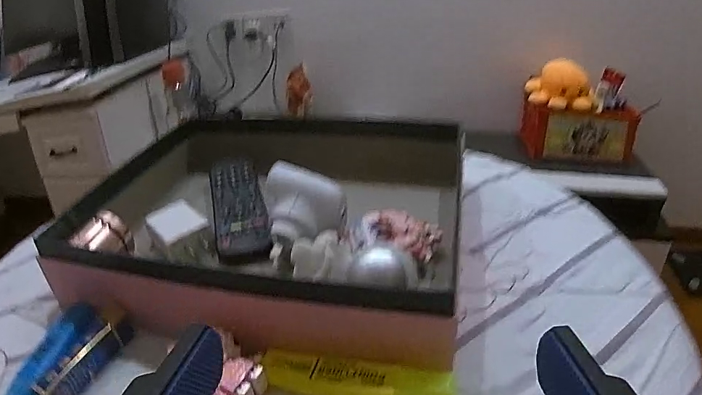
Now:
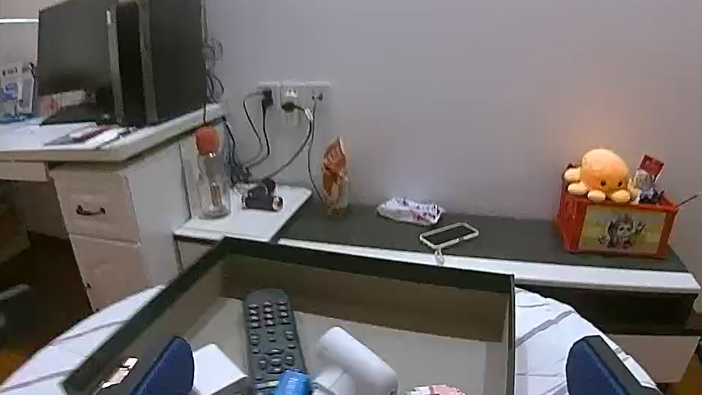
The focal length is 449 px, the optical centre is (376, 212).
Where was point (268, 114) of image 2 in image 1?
[231, 46]
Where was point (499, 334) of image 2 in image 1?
[452, 180]
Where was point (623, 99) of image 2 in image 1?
[581, 14]
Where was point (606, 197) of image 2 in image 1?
[567, 104]
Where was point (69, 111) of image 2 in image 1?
[36, 66]
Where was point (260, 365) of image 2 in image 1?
[223, 216]
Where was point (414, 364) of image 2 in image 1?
[367, 203]
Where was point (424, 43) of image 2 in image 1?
out of view
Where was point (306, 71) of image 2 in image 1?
[267, 2]
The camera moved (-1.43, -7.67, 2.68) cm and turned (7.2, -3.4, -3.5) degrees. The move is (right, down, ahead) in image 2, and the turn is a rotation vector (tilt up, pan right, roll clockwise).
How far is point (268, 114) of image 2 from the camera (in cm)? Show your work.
Same point in image 1: (231, 46)
Lens distortion: too large to triangulate
Estimated depth: about 137.1 cm
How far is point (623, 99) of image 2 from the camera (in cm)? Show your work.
Same point in image 1: (581, 14)
Lens distortion: too large to triangulate
Estimated depth: about 114.8 cm
